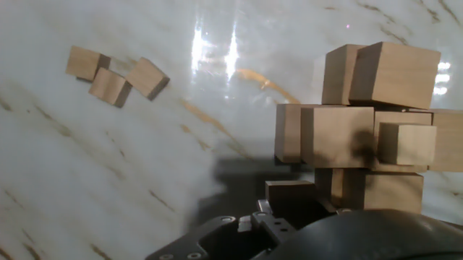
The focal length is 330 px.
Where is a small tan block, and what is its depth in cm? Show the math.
Pixel: (111, 87)
Edge pixels: (95, 79), (127, 95)
Size in the image = sqrt((127 - 95)^2 + (95 - 79)^2) = 36 px
Physical size: about 3.6 cm
Distance = focal length * physical size / size in the image = 330 * 3.6 / 36 = 33.0 cm
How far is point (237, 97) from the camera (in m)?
0.37
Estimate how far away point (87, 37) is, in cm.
36.1
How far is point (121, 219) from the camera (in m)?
0.38
